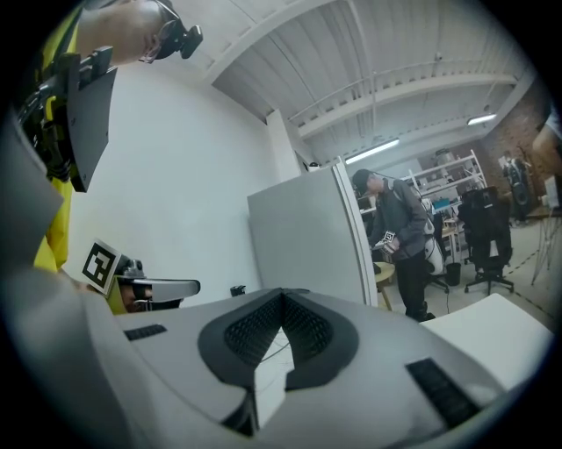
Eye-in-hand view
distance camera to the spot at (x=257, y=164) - 1167 millimeters.
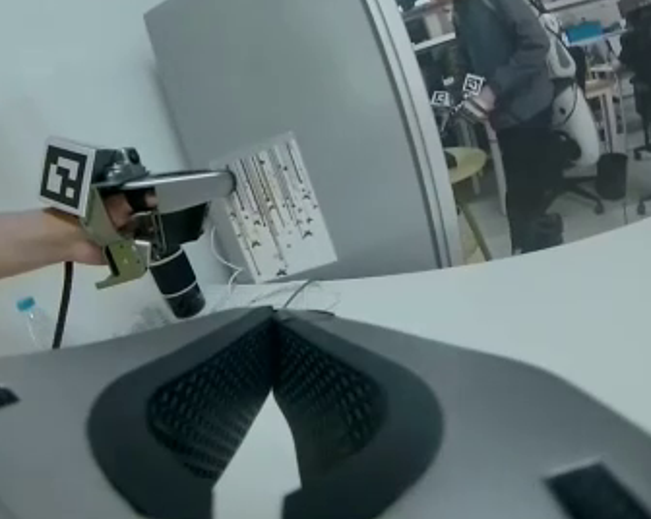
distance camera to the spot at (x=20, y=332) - 360 millimeters.
